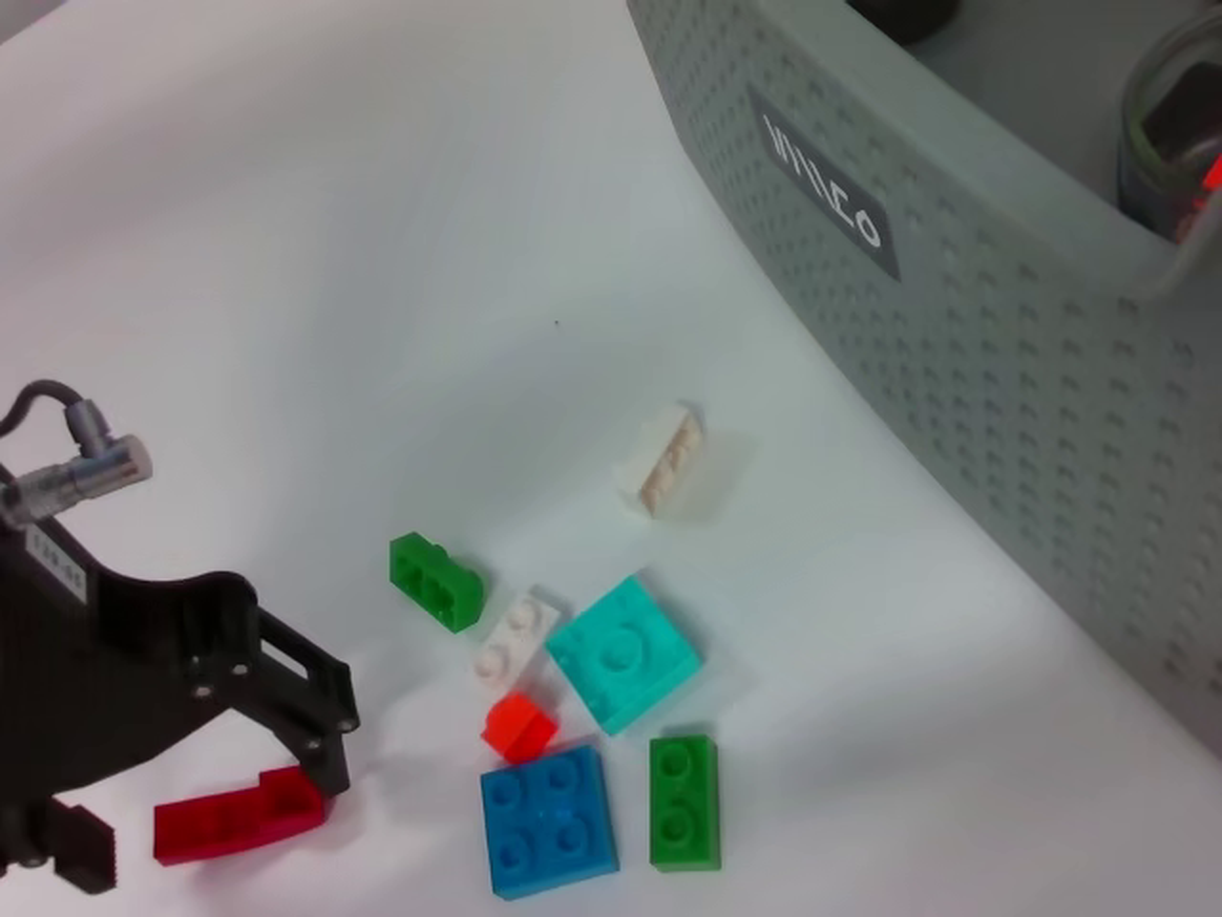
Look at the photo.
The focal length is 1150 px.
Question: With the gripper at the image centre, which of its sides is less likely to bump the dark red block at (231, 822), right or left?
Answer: right

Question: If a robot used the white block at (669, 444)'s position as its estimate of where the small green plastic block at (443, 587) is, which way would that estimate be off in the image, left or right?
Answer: right

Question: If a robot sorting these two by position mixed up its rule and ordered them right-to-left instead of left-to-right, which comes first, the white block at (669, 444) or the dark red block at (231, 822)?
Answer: the white block

